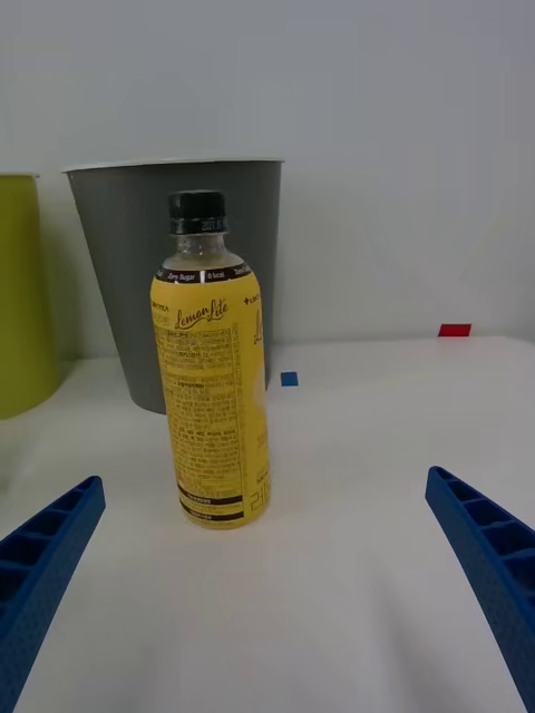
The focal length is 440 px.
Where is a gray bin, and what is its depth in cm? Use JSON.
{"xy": [134, 291], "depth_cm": 37.6}
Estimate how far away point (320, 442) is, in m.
0.373
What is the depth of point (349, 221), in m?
0.526
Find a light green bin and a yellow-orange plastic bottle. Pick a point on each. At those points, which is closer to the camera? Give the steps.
Light green bin: pixel (22, 302), depth ≈ 41.7 cm
Yellow-orange plastic bottle: pixel (213, 384), depth ≈ 24.1 cm
Comparison: 24.1 < 41.7
Answer: yellow-orange plastic bottle
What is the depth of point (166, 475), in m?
0.340
